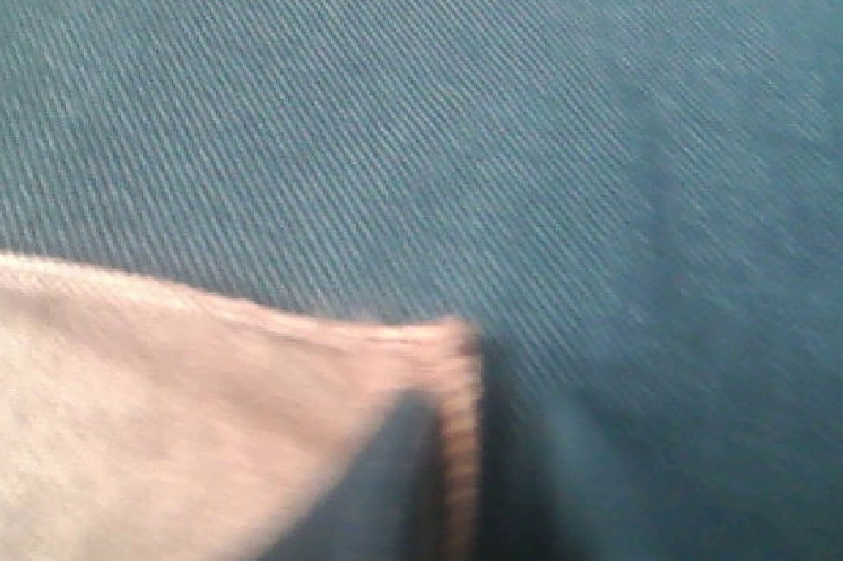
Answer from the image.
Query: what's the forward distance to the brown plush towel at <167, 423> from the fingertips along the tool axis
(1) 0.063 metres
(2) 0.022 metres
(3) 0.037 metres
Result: (2) 0.022 metres
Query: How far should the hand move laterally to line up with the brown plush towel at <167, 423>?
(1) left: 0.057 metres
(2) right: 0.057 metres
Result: (1) left: 0.057 metres
